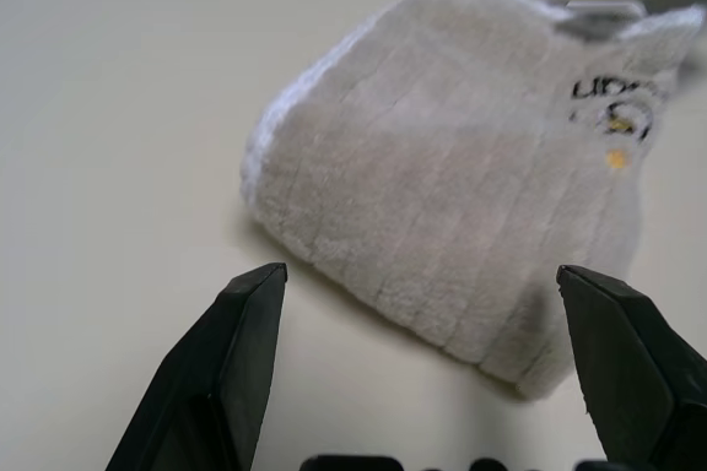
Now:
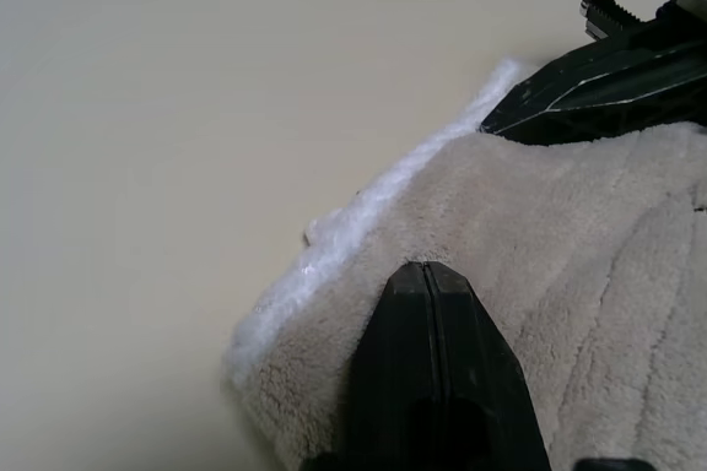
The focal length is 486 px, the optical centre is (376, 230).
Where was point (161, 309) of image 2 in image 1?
[171, 216]
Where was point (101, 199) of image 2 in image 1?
[120, 149]
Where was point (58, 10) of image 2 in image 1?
[60, 5]
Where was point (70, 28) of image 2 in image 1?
[73, 21]
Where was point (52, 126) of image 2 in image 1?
[75, 100]
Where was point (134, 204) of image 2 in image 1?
[144, 151]
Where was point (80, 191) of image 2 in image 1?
[104, 145]
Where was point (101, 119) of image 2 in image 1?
[111, 93]
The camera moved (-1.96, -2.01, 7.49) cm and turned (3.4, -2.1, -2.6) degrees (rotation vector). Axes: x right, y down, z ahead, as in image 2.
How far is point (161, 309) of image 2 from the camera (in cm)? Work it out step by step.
Match in image 1: (171, 216)
Lens distortion: small
Corrected for the turn = (171, 216) rotated by (-3.4, 2.1, 2.6) degrees = (192, 236)
Shift in y = 236 - 309 = -73 px
Pixels from centre = 236 - 230 = 6 px
Depth = (focal length * move down - pixels from centre * move ahead) / shift = (486 * (-2.01) - 6 * 7.49) / (-73) = (-976.86 - 44.94) / (-73) = -1021.8 / (-73) = 14.0 cm
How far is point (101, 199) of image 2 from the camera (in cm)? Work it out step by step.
Match in image 1: (120, 149)
Lens distortion: small
Corrected for the turn = (120, 149) rotated by (-3.4, 2.1, 2.6) degrees = (148, 169)
Shift in x = 148 - 101 = 47 px
Pixels from centre = 148 - 376 = -228 px
Depth = (focal length * move right - pixels from centre * move ahead) / shift = (486 * (-1.96) - (-228) * 7.49) / 47 = (-952.56 - (-1707.72)) / 47 = 755.16 / 47 = 16.1 cm
